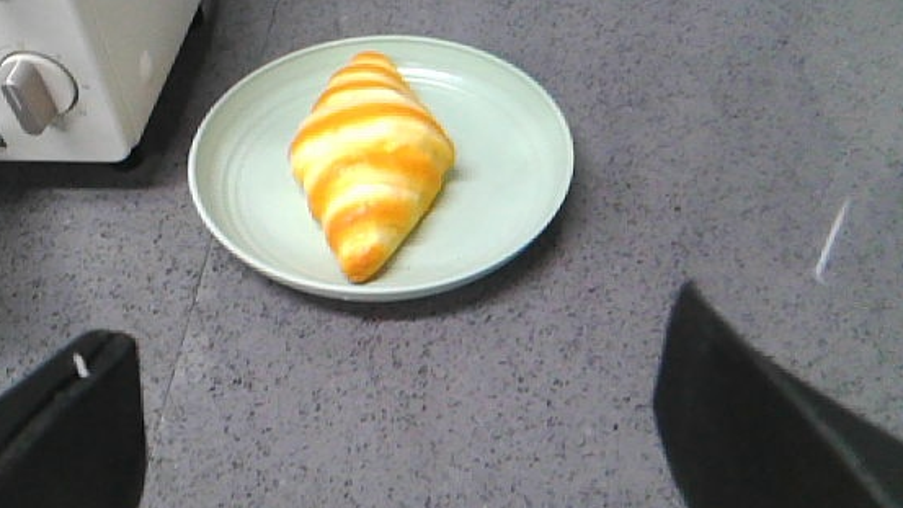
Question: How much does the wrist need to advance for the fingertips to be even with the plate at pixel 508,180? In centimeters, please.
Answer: 29.3 cm

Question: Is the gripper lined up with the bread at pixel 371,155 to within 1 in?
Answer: Nope

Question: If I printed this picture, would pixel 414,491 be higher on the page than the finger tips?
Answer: Nope

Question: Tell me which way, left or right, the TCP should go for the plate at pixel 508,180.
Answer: Right

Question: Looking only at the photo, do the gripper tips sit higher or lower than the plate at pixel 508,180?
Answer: Lower

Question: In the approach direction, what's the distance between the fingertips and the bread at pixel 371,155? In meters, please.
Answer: 0.262 m

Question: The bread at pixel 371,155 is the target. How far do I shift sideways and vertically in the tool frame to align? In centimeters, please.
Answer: 0.8 cm left, 6.1 cm down

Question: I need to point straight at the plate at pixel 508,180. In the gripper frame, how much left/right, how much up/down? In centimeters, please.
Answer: 6.3 cm right, 8.6 cm down

